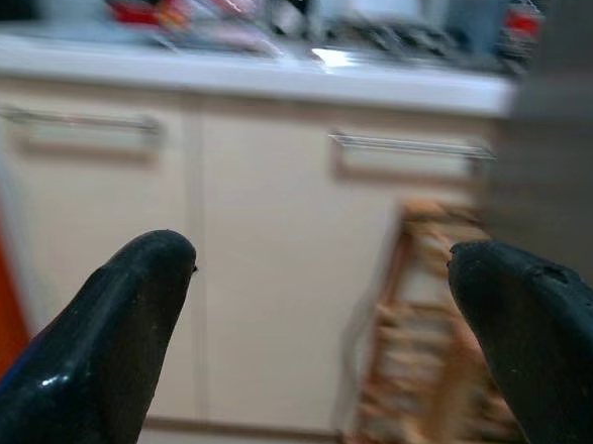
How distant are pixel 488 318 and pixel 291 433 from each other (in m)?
0.863

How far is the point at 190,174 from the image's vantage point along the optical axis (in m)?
0.564

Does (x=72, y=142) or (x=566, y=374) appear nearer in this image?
(x=566, y=374)

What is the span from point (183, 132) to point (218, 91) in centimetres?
7.6

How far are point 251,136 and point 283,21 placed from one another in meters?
0.460

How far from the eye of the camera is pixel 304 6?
86.7 centimetres

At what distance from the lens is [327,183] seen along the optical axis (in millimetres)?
564

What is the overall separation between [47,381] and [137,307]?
0.062 ft

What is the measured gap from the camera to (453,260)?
0.104 m

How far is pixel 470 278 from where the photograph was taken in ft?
0.314

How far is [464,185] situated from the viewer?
1.841ft

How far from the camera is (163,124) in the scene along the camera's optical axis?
0.533 m

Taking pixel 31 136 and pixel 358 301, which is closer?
pixel 31 136

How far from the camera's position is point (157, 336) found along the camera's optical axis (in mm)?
83

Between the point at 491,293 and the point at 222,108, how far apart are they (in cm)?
48.5

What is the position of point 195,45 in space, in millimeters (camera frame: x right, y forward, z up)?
(-133, 523, 231)

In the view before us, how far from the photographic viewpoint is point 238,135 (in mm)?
538

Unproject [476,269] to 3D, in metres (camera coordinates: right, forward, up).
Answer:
(0.040, 0.092, -0.011)

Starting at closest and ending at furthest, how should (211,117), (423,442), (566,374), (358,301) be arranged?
1. (566,374)
2. (423,442)
3. (211,117)
4. (358,301)

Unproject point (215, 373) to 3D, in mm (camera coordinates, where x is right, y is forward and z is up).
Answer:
(-151, 751, -281)

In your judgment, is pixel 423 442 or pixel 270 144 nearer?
pixel 423 442

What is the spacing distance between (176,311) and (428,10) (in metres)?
0.847

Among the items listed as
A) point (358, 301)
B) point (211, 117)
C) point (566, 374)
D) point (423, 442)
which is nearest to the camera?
point (566, 374)
